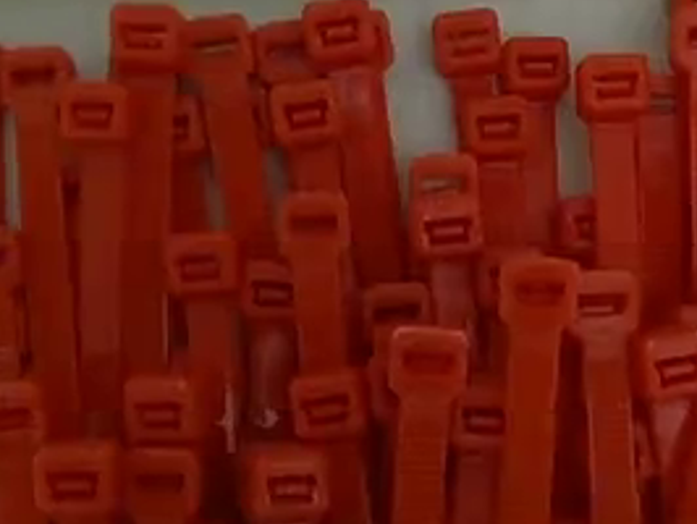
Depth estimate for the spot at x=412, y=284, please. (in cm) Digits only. 13.6
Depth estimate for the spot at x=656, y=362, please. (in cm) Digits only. 12.4
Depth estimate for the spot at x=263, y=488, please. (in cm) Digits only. 12.3
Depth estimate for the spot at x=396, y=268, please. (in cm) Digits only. 13.9
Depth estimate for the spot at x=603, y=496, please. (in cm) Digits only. 12.5
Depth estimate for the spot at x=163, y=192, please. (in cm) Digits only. 14.0
